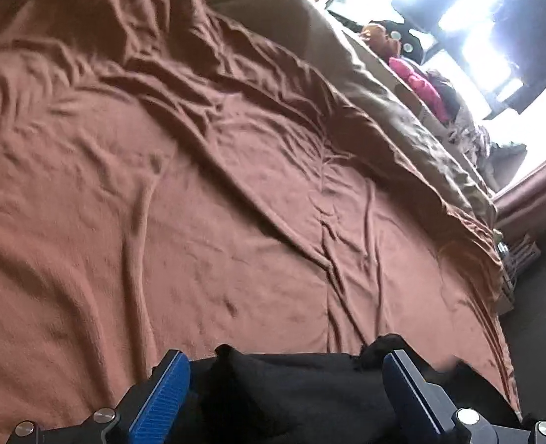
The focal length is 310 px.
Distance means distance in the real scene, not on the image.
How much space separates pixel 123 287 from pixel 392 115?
0.94m

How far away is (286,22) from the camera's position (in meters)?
0.72

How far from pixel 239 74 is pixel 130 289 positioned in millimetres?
492

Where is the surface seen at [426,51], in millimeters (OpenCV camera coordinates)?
(950, -1141, 1577)

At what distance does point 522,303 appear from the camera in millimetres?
1380

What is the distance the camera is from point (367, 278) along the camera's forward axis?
42.4cm

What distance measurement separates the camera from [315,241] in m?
0.40

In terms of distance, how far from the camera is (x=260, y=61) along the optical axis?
2.040ft

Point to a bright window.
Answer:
(480, 21)

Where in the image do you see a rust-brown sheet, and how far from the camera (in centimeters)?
[93,185], 24.1 centimeters

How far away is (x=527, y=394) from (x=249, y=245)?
181.3 centimetres

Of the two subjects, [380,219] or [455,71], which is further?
[455,71]

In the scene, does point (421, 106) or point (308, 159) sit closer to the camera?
point (308, 159)

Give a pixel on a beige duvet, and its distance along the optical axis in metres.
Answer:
(381, 91), 0.932 metres

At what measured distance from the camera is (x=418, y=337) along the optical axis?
0.42 metres

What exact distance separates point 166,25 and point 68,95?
281mm

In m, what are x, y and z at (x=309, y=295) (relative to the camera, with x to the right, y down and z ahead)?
(0.040, 0.081, 0.329)

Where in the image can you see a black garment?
(296, 403)

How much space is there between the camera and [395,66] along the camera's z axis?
56.24 inches

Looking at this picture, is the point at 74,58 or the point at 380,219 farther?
the point at 380,219

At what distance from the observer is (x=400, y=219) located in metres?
0.66
